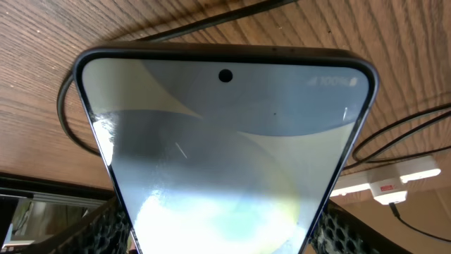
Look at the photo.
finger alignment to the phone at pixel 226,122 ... right by 0 inches, up by 2 inches
